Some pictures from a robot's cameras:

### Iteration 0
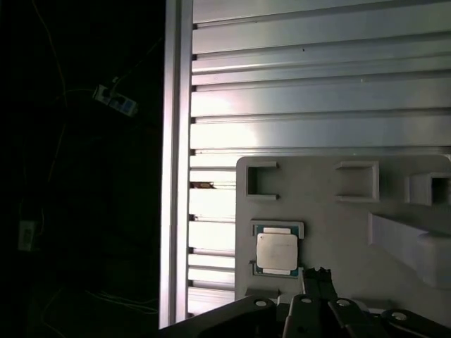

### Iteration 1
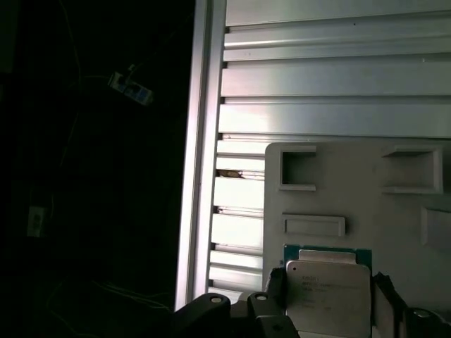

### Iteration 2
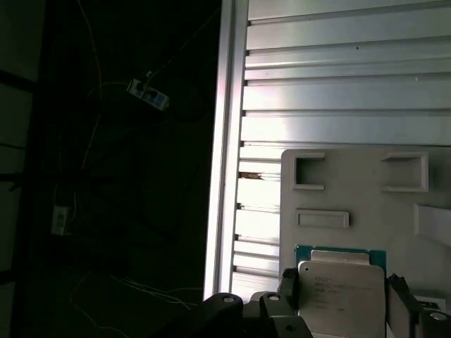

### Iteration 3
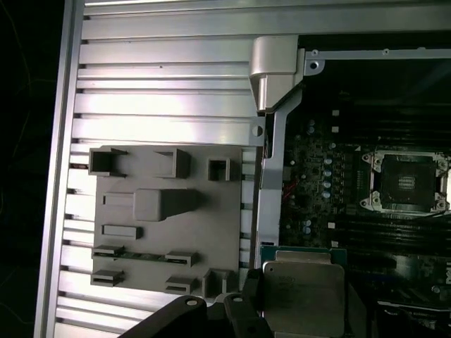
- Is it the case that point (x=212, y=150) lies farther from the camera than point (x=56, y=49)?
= No
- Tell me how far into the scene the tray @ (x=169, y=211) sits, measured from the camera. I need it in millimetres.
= 265
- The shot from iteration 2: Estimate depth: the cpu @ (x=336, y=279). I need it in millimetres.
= 157
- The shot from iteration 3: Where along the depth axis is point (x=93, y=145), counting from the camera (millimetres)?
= 407
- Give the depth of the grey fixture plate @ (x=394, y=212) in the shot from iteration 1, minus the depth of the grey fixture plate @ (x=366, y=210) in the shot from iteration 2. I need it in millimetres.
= -52
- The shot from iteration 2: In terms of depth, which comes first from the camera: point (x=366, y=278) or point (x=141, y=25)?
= point (x=366, y=278)
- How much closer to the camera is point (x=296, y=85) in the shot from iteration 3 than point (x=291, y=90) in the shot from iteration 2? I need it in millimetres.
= 117
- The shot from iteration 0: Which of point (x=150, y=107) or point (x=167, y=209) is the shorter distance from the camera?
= point (x=167, y=209)
